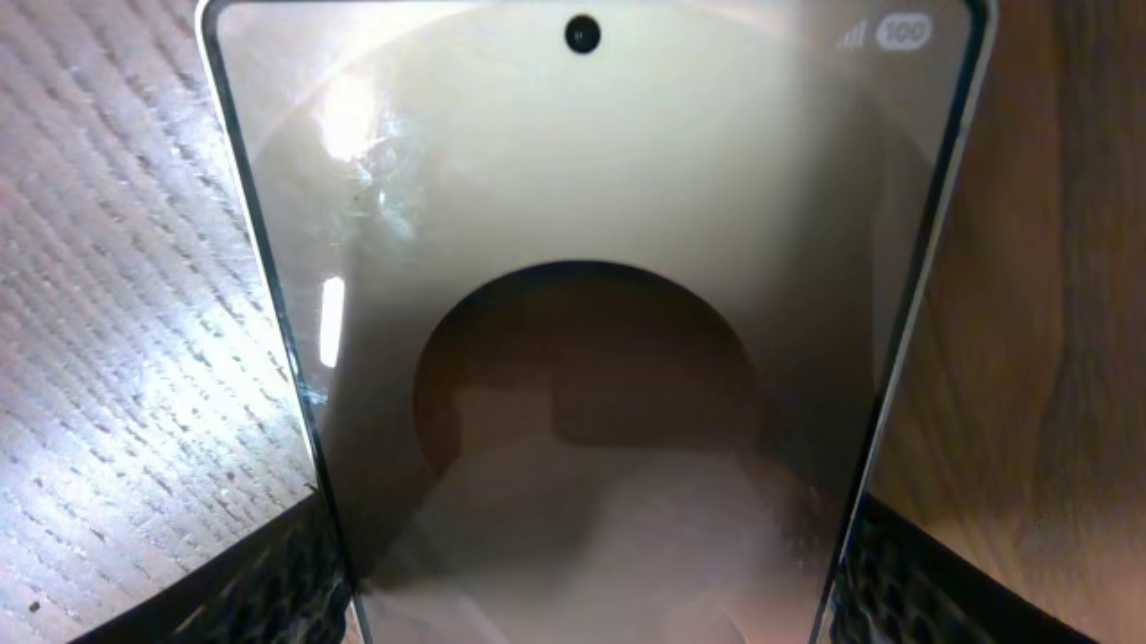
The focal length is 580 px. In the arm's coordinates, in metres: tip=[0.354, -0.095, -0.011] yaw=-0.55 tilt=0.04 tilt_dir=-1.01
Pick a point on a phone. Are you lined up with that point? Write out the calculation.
Phone: at (595, 199)
Where the gripper would land: (571, 528)
Error right in the image: about 0.003 m
Error up in the image: about 0.055 m
Image right, in the arm's axes = (cos(yaw), sin(yaw)) = (cos(-0.55), sin(-0.55)) = (0.853, -0.523)
Image up, in the arm's axes = (-sin(yaw), cos(yaw)) = (0.523, 0.853)
Move = error right * image right + error up * image up = 0.003 * (0.853, -0.523) + 0.055 * (0.523, 0.853) = (0.031, 0.045) m
Target = tip + move = (0.354, -0.095) + (0.031, 0.045) = (0.385, -0.050) m
Distance to move = sqrt(0.031^2 + 0.045^2) = 0.055 m
Lined up (within 0.02 m)? 0.055 >= 0.02, so no
